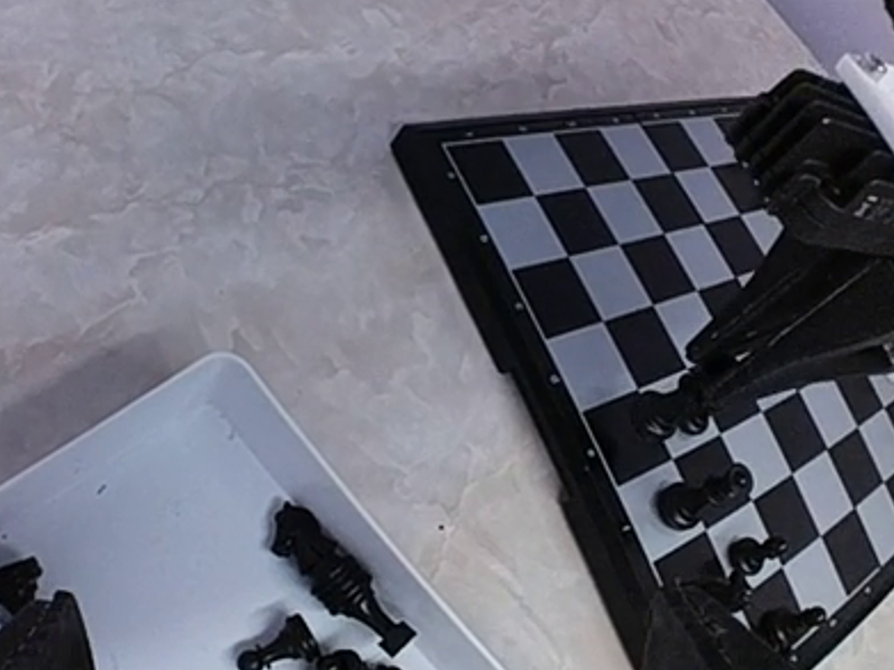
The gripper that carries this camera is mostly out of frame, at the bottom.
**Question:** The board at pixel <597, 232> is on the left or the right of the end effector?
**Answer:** Hmm, right.

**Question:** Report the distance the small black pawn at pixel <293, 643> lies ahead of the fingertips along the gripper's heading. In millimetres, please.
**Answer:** Approx. 84 millimetres.

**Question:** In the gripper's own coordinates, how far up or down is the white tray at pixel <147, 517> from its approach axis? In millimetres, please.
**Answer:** It's 93 millimetres down.

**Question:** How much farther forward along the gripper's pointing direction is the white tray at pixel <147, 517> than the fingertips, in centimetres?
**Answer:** 11 centimetres forward.

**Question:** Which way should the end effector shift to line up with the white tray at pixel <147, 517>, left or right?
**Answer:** From what I can see, left.

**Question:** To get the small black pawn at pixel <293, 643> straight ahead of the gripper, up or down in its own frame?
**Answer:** It's down in the gripper's frame.

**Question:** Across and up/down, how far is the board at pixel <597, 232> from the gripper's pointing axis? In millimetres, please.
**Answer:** Shift 107 millimetres right and 60 millimetres down.

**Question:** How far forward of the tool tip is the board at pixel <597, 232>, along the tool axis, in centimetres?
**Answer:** Around 25 centimetres to go.

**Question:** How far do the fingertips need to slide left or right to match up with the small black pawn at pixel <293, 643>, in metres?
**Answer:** I'd say 0.02 metres left.

